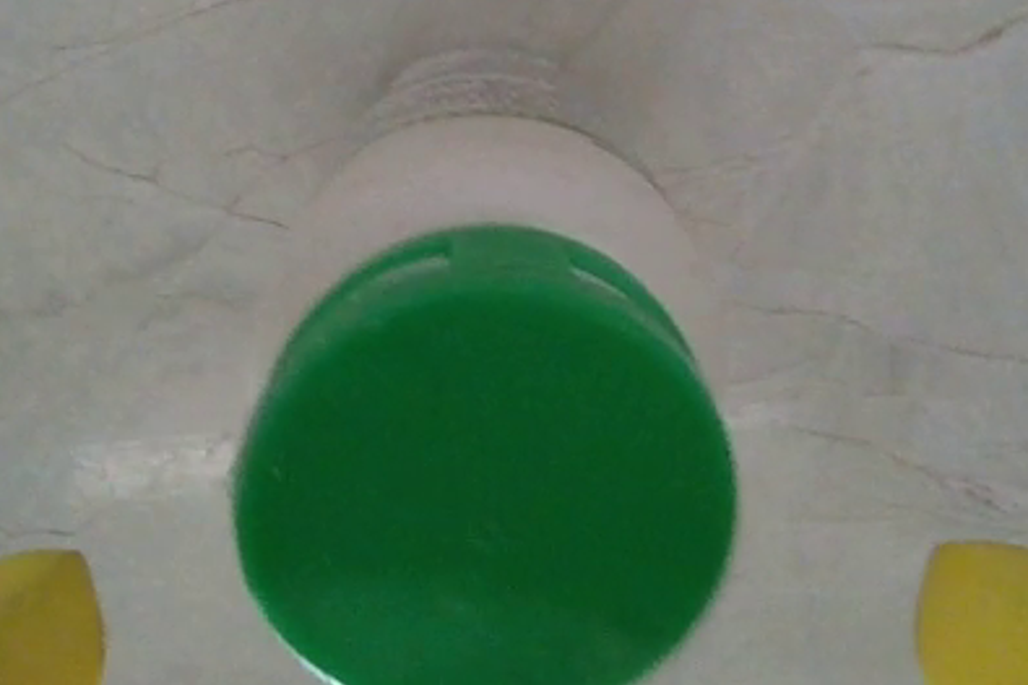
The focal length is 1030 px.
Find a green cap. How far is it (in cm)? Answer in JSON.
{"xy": [487, 496], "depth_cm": 7.9}
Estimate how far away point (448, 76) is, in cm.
17.7
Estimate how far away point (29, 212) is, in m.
0.184
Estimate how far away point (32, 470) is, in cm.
19.8
